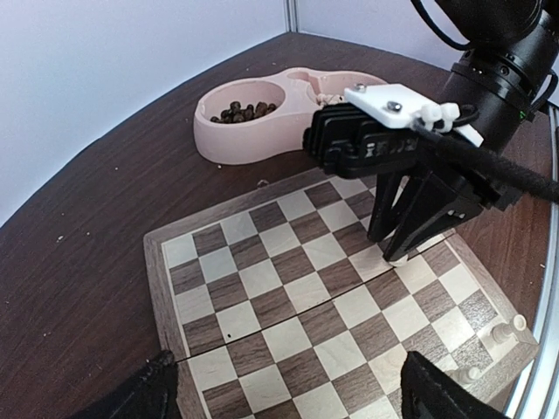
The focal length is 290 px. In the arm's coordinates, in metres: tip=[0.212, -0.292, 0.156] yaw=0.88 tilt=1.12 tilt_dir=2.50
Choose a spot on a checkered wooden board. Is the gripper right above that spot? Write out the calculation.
Checkered wooden board: pixel (290, 320)
Spot straight below the gripper: (305, 398)
Error right in the image ≈ -0.011 m
Error up in the image ≈ 0.061 m
Image right, in the arm's axes = (cos(yaw), sin(yaw)) = (cos(0.88), sin(0.88)) = (0.637, 0.771)
Image up, in the arm's axes = (-sin(yaw), cos(yaw)) = (-0.771, 0.637)
Move = error right × image right + error up × image up = -0.011 × (0.637, 0.771) + 0.061 × (-0.771, 0.637) = (-0.054, 0.030) m
Target = tip + move = (0.212, -0.292) + (-0.054, 0.030) = (0.158, -0.262) m
Distance to move = √((-0.054)² + 0.030²) = 0.062 m
Lined up (within 0.02 m)? 0.062 ≥ 0.02, so no
